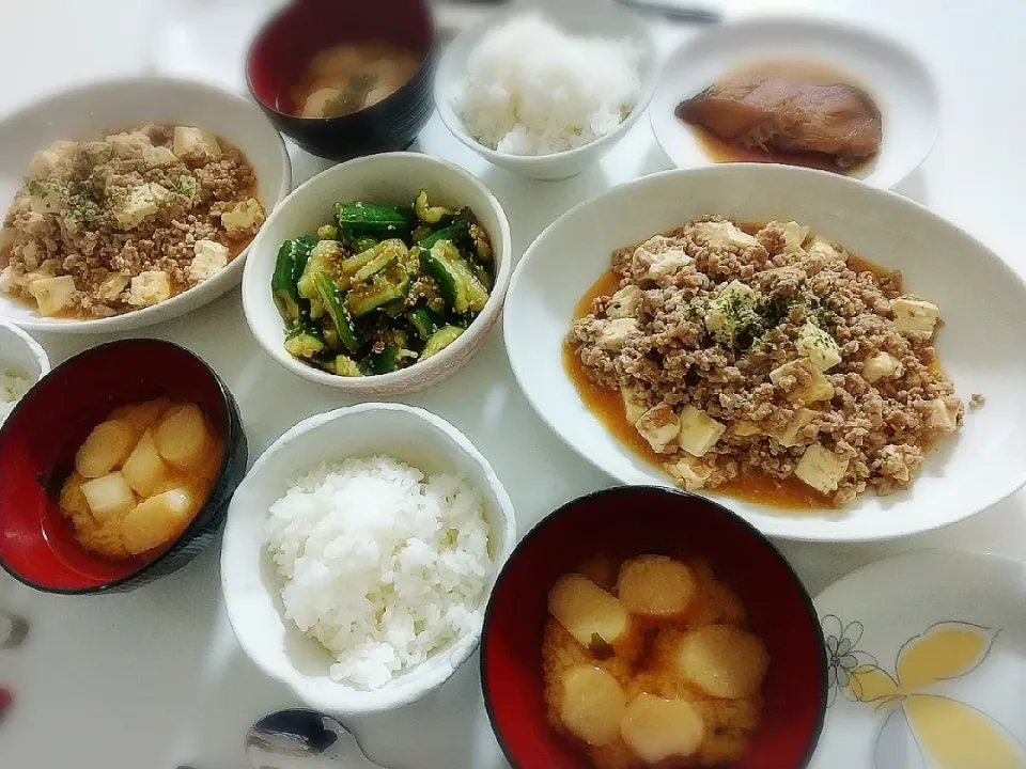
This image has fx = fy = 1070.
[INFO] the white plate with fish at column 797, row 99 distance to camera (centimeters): 55.4
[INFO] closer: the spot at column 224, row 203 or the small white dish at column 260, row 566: small white dish at column 260, row 566
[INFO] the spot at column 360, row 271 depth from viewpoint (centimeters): 51.7
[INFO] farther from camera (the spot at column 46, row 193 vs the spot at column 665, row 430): spot at column 46, row 193
